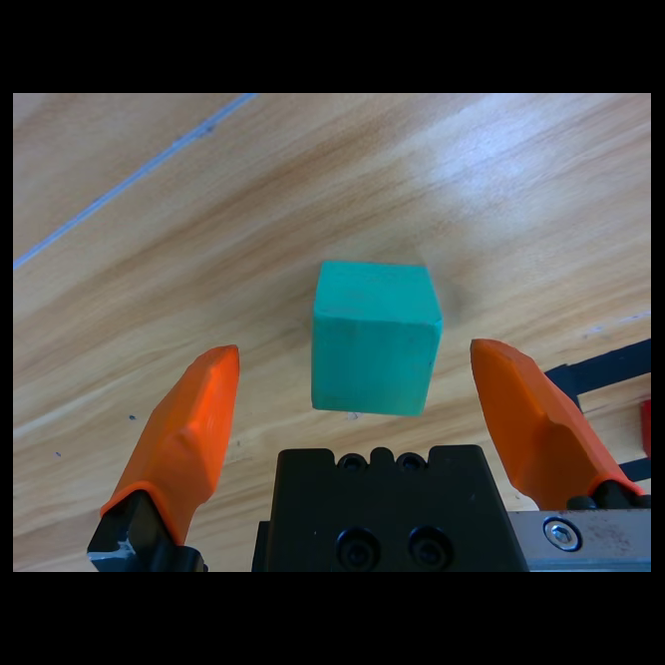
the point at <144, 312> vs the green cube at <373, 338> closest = green cube at <373, 338>
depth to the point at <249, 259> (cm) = 15.3
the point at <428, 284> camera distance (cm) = 13.7
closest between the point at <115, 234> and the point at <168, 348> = point at <115, 234>
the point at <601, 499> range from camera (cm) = 7.9
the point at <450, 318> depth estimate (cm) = 16.3
